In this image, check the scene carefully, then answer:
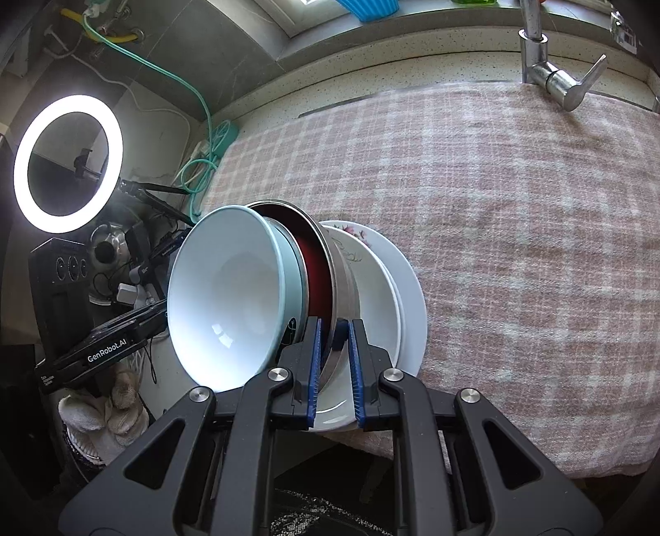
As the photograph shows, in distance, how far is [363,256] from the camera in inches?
7.70

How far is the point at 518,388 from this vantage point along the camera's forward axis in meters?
0.147

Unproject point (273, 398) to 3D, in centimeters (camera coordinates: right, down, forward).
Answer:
(-1.8, 4.3, 7.0)

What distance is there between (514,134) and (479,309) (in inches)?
7.37

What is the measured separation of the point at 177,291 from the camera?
16.1 centimetres

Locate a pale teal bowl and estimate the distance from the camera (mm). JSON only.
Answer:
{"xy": [231, 297], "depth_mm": 167}

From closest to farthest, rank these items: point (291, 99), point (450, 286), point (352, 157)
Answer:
point (450, 286)
point (352, 157)
point (291, 99)

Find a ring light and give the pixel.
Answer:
(68,161)

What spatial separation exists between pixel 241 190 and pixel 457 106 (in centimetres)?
34.9

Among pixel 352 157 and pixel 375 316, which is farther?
pixel 352 157

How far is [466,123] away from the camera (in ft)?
0.727

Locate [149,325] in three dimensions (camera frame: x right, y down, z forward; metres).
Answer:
(-0.129, 0.046, 0.142)

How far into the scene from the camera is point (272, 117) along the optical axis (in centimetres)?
48.4

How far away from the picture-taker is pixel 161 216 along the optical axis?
2.046ft

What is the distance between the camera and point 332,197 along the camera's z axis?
0.949 ft

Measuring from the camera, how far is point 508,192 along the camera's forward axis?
7.39 inches

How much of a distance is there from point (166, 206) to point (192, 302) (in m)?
0.436

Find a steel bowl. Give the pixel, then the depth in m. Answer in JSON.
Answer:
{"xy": [345, 285], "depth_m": 0.140}

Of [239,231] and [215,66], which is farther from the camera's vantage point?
[215,66]

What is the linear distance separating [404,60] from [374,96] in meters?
0.144

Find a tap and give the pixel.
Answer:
[545, 66]
